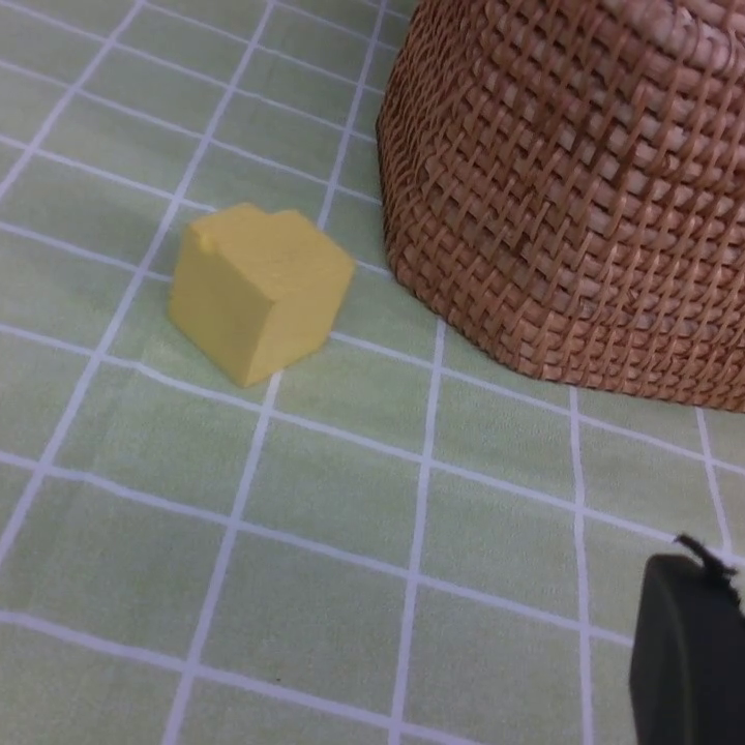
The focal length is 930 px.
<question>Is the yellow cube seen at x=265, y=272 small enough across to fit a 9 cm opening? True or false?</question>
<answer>true</answer>
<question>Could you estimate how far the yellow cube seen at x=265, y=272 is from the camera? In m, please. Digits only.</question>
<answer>0.247</answer>
